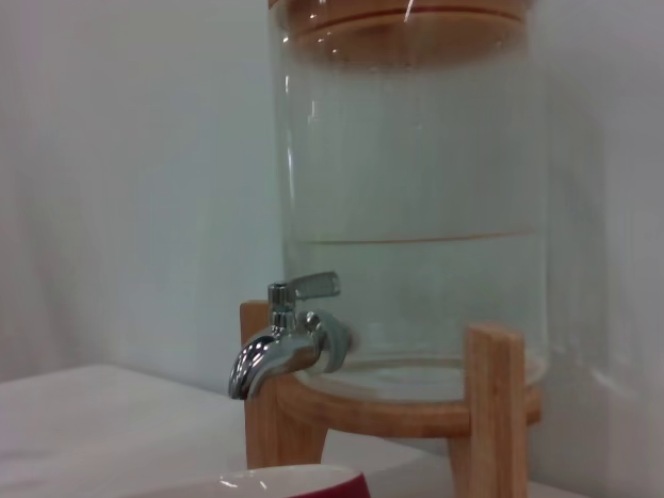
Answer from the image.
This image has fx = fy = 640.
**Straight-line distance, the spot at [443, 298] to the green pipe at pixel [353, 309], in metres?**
I can't find the green pipe in this picture.

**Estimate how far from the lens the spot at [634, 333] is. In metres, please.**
~0.413 metres

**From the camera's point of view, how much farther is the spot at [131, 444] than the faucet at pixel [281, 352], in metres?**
~0.284 metres

